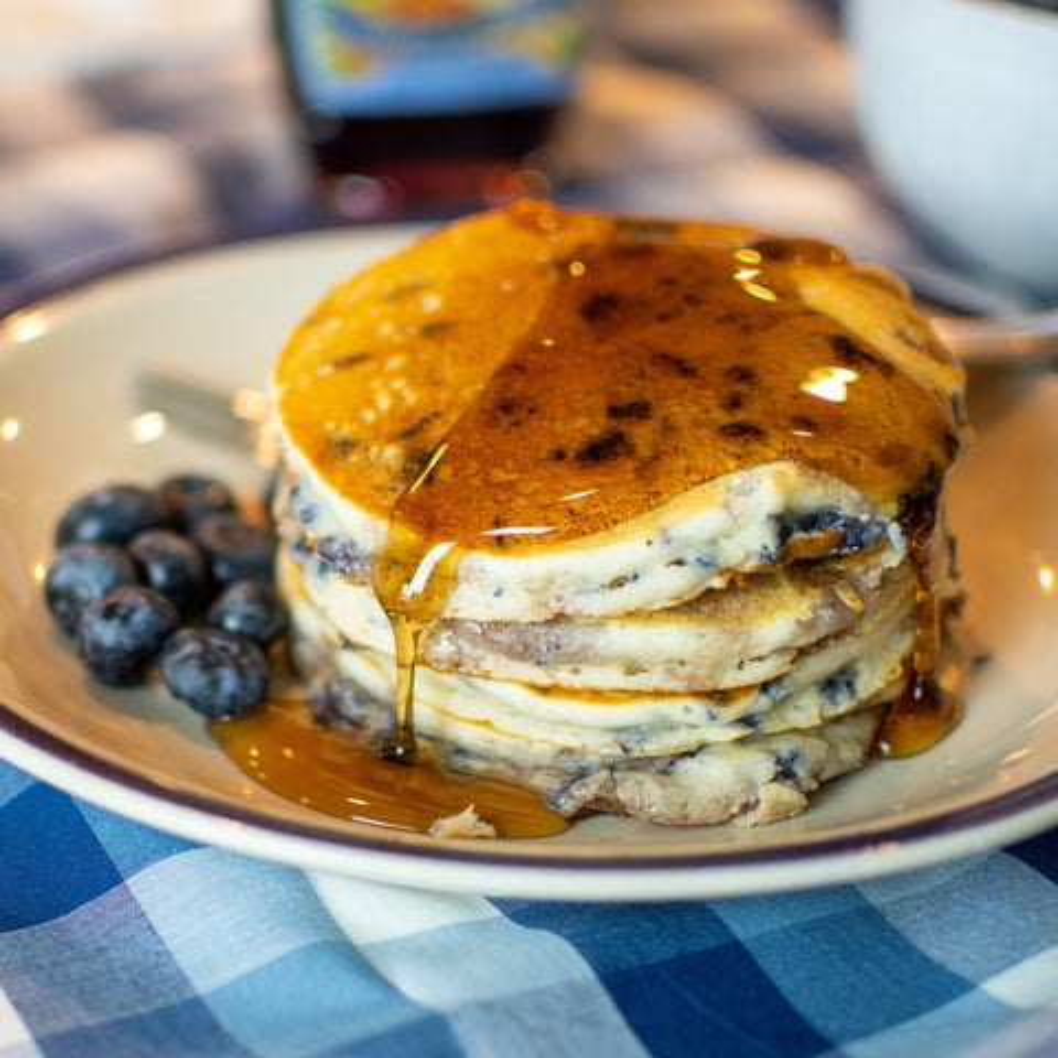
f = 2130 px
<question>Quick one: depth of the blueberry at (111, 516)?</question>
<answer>About 33.7 centimeters.</answer>
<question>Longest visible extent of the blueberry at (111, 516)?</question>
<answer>About 1.7 centimeters.</answer>
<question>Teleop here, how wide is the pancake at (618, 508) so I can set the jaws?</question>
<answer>About 9.1 centimeters.</answer>
